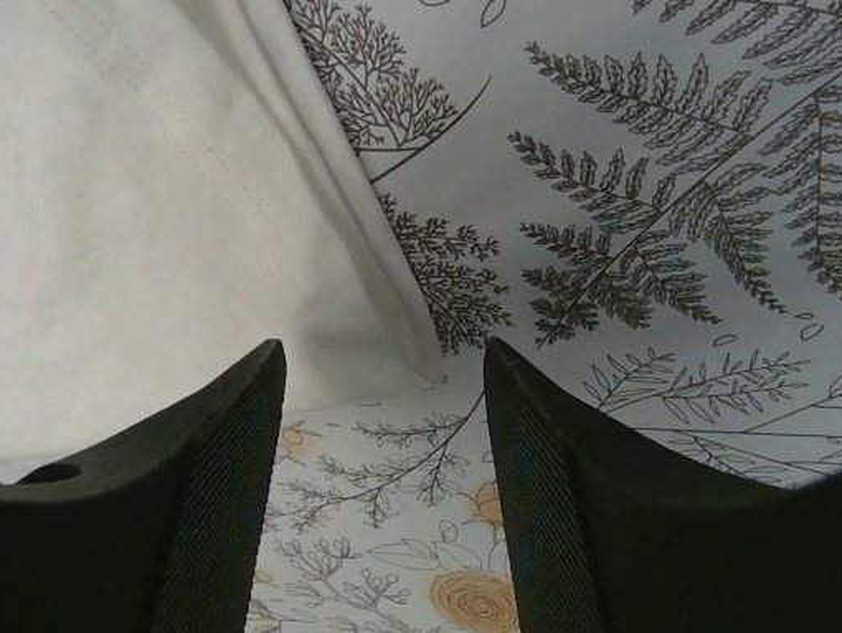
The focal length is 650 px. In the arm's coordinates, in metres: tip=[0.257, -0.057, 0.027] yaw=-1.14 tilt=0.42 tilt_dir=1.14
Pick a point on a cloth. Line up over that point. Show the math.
Cloth: at (96, 214)
Where the gripper would land: (402, 312)
Error right in the picture ≈ -0.086 m
Error up in the picture ≈ 0.016 m
Picture right, in the arm's axes = (cos(yaw), sin(yaw)) = (cos(-1.14), sin(-1.14)) = (0.418, -0.909)
Picture up, in the arm's axes = (-sin(yaw), cos(yaw)) = (0.909, 0.418)
Move = error right × picture right + error up × picture up = -0.086 × (0.418, -0.909) + 0.016 × (0.909, 0.418) = (-0.021, 0.085) m
Goal = tip + move = (0.257, -0.057) + (-0.021, 0.085) = (0.236, 0.028) m
Distance to move = √((-0.021)² + 0.085²) = 0.088 m
Lined up before moving (within 0.02 m)? 0.088 ≥ 0.02, so no
